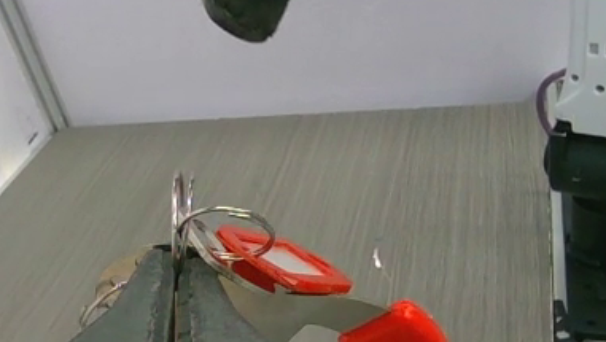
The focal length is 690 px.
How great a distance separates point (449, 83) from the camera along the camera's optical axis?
2.978ft

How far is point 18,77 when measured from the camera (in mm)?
1025

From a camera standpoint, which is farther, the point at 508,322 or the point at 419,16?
the point at 419,16

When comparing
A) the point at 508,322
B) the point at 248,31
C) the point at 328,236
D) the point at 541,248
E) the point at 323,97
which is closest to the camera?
the point at 248,31

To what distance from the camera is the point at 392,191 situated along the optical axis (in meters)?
0.772

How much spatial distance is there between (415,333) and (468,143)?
0.686 metres

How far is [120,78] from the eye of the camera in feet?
3.354

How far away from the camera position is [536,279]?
24.87 inches

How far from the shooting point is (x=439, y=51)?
886 millimetres

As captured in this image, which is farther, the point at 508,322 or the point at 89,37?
the point at 89,37

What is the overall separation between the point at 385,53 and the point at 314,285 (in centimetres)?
77.8

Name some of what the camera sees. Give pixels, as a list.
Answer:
- keyring [185, 209]

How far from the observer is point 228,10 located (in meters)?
0.129

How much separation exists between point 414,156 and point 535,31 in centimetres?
20.1

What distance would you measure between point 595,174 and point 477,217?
0.177 m

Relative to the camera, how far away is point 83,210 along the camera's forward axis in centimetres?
86.0

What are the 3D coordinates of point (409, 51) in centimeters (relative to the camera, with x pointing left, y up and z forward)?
(-12.8, 14.8, 89.5)

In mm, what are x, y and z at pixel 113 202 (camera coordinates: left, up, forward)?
(244, -41, 860)
